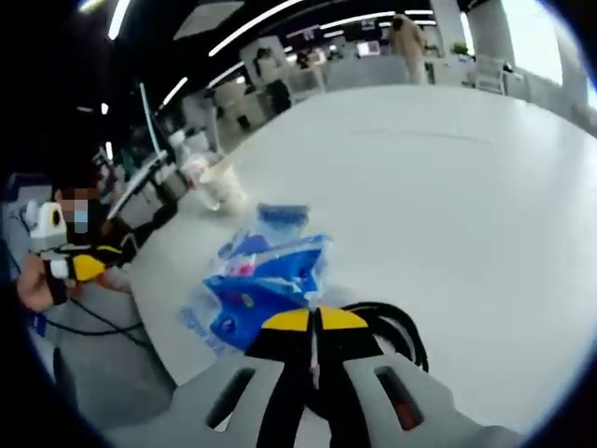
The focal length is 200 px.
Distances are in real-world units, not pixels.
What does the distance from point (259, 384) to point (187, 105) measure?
5.092 meters

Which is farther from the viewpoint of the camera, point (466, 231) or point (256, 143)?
point (256, 143)

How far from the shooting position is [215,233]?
325mm

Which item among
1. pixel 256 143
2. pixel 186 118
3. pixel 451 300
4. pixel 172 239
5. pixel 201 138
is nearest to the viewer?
pixel 451 300

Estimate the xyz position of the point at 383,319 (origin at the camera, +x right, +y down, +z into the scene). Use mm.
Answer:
(65, 83, 142)

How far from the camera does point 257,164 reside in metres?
0.466

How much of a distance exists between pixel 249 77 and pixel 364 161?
4.263 m

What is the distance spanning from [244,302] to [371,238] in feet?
0.483

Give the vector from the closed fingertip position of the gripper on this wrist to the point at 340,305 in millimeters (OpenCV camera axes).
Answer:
(21, 25, 45)

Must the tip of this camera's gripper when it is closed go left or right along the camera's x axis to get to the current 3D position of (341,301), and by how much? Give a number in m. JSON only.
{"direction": "right", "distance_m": 0.023}

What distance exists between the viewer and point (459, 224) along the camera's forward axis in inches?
7.03

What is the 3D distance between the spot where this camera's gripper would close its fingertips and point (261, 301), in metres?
0.049

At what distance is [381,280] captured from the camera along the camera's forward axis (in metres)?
0.176

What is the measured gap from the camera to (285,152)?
0.459m

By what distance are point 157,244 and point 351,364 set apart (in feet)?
1.692

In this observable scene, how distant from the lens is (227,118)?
12.372 feet

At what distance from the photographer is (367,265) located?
19.3 cm

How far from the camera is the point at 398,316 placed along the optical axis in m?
0.139

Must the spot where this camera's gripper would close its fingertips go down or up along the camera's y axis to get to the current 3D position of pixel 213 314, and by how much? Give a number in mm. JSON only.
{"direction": "down", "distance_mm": 55}

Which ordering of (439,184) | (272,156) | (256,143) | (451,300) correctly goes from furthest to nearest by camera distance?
(256,143) > (272,156) > (439,184) > (451,300)

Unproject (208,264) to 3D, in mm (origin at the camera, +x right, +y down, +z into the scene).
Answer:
(-149, 68, 274)

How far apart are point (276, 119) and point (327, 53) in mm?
2954

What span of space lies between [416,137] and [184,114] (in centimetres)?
491.3

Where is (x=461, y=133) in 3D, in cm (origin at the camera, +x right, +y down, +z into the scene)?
(32.9, -18.5, 29.5)

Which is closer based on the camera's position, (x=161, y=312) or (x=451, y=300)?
(x=451, y=300)

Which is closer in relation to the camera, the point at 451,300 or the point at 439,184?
the point at 451,300

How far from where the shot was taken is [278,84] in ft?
9.115
